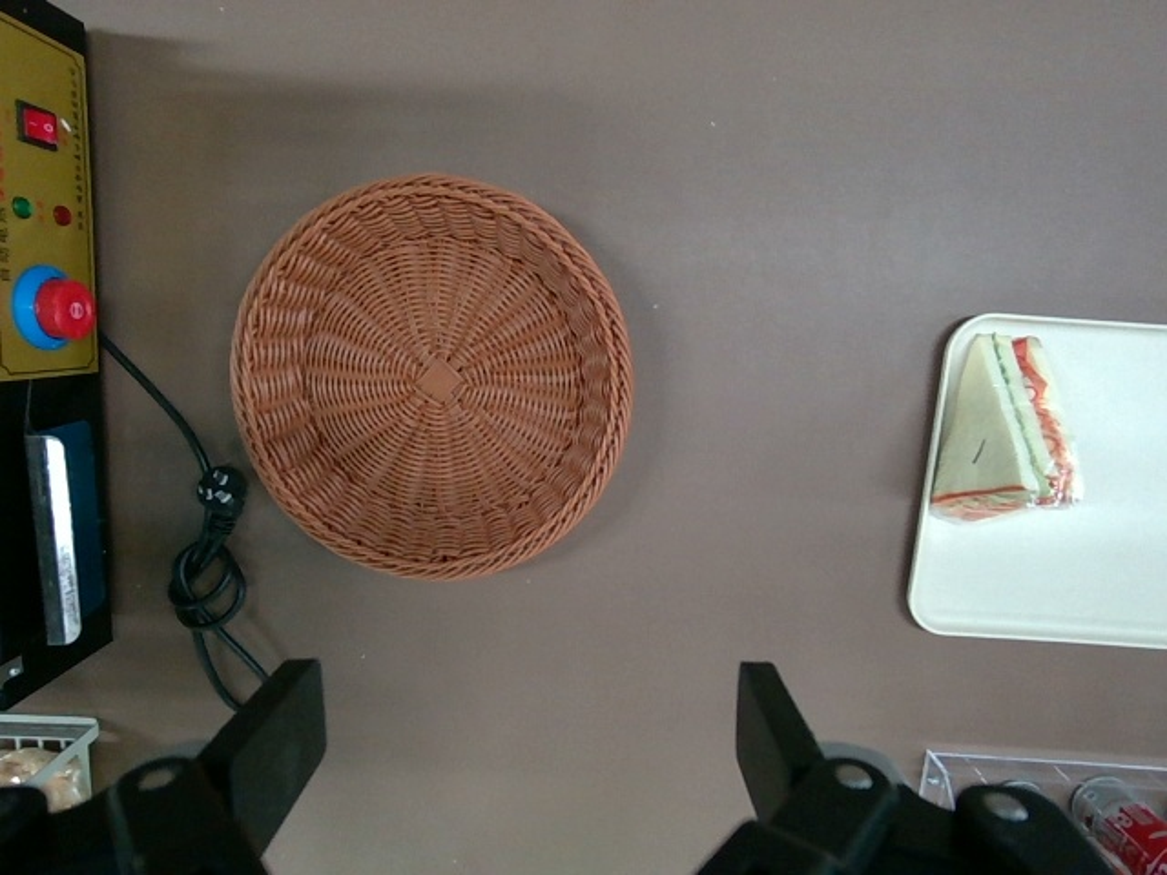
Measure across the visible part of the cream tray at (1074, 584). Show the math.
Physical span ≈ 26.8 cm
Edge pixels: (1035, 641), (1055, 319)
Span in pixels = √((1055 - 1035)² + (641 - 319)²) = 323 px
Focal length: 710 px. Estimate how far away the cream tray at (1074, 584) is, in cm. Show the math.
Distance from the camera = focal length · physical span / span in pixels = 710 · 26.8 / 323 = 58.9 cm
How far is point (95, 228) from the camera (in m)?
0.543
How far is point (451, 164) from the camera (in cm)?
53.4
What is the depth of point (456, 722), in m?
0.616
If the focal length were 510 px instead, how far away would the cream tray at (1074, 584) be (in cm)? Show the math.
Distance from the camera = focal length · physical span / span in pixels = 510 · 26.8 / 323 = 42.3 cm
